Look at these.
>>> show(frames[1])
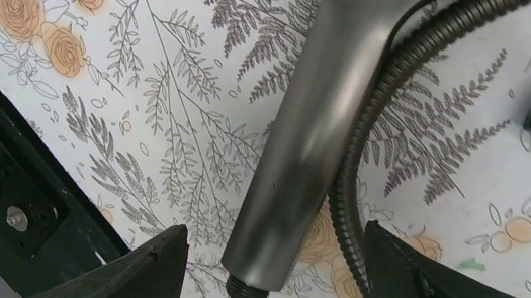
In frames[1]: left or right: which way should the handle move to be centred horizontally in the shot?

left

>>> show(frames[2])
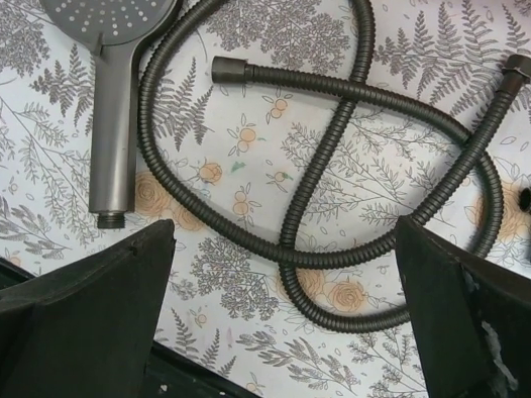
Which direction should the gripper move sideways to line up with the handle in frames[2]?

left

